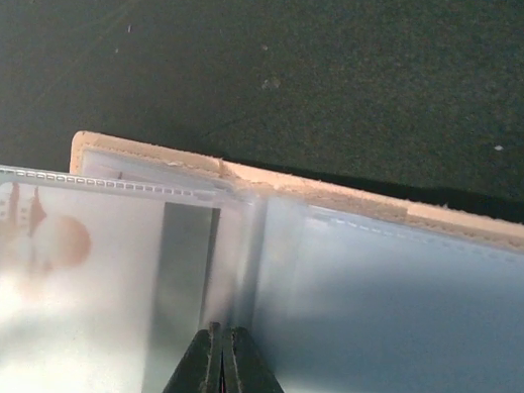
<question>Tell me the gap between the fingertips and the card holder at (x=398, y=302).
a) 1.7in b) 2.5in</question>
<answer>a) 1.7in</answer>
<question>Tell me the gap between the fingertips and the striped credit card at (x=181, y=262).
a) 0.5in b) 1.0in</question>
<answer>b) 1.0in</answer>
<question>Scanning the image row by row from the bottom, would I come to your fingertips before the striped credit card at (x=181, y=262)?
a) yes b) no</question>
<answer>a) yes</answer>
